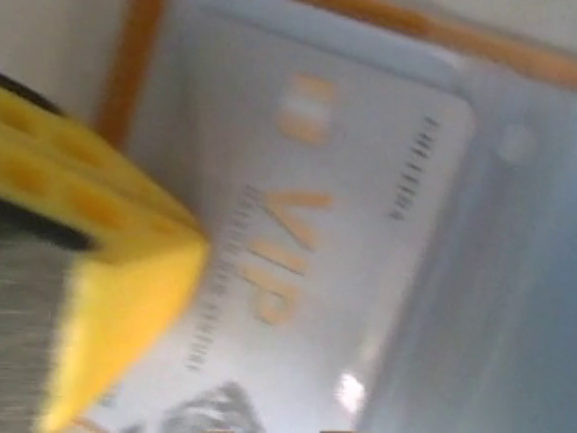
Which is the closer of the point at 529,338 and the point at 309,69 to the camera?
the point at 529,338

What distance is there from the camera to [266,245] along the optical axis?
0.448 ft

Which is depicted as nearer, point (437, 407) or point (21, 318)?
point (21, 318)

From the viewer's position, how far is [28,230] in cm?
9.3

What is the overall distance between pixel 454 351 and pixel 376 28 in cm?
5.9

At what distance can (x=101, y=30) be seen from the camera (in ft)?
0.525

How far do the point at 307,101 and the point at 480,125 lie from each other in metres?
0.033

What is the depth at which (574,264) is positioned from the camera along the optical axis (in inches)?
4.49

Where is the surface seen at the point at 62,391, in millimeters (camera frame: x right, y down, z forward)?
(-34, 26, 110)

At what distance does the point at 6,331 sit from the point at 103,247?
0.017m

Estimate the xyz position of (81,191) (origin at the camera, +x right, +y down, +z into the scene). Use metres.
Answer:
(-0.033, -0.004, 0.115)

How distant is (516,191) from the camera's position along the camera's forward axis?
11.7 centimetres

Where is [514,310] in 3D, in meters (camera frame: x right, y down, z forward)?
(0.036, 0.015, 0.118)

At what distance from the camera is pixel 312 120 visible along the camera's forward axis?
0.135 m

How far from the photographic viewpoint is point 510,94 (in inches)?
4.83

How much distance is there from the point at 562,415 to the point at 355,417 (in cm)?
3.4

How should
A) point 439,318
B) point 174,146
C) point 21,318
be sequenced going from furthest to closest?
1. point 174,146
2. point 439,318
3. point 21,318

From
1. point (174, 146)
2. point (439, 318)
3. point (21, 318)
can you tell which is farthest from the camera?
point (174, 146)

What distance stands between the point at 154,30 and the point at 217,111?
0.024 m

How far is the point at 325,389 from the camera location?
132 millimetres

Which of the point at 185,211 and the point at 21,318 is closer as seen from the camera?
the point at 21,318

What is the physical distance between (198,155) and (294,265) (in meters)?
0.031

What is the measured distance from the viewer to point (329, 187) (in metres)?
0.131
